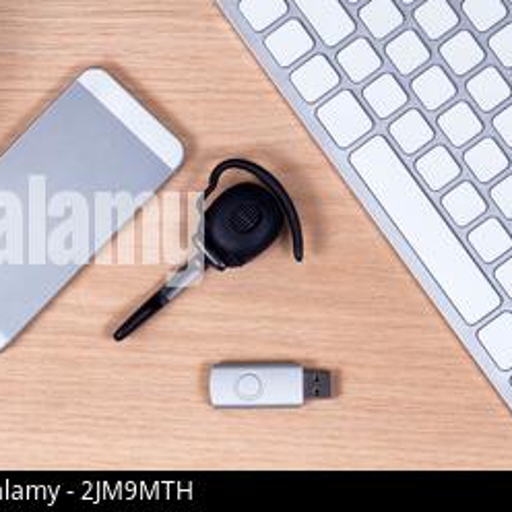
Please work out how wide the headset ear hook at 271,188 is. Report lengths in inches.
1.8in
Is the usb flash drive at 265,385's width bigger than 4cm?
no
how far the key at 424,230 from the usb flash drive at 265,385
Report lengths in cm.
9.6cm
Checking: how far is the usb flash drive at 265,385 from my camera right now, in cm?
85.3cm
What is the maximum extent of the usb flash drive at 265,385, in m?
0.053m
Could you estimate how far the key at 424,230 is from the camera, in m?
0.851m
